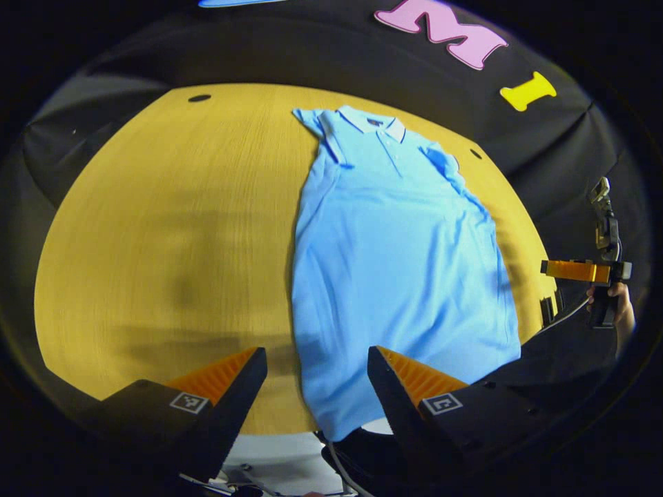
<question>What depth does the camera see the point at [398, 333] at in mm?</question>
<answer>190</answer>
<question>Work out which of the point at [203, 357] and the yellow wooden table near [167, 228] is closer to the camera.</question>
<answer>point at [203, 357]</answer>
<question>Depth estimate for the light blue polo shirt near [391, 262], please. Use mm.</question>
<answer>229</answer>
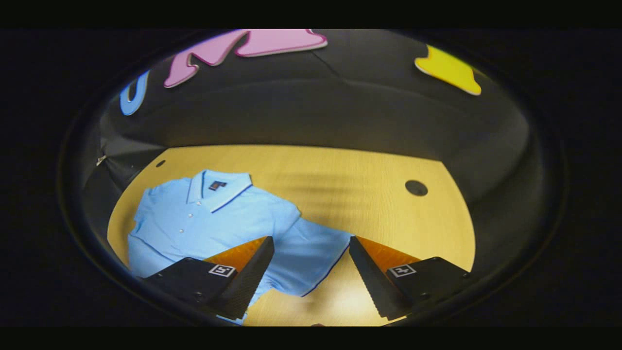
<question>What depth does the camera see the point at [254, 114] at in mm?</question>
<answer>350</answer>
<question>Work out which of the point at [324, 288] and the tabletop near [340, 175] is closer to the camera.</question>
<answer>point at [324, 288]</answer>
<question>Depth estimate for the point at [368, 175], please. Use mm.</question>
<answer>363</answer>
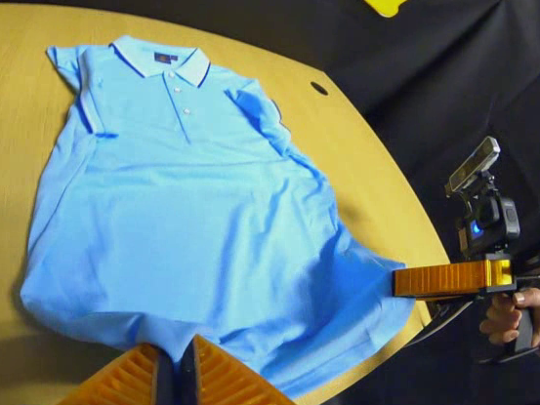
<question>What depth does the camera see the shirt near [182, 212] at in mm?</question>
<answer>268</answer>
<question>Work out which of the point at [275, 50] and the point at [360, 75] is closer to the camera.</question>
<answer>point at [275, 50]</answer>
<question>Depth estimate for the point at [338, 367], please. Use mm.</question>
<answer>225</answer>
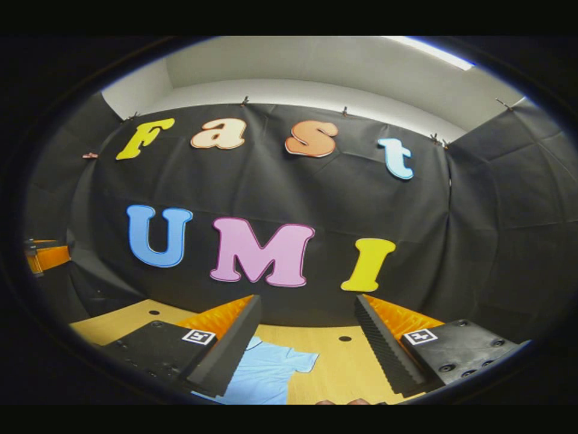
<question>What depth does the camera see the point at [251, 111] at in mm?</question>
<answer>772</answer>
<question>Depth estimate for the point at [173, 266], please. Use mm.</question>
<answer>678</answer>
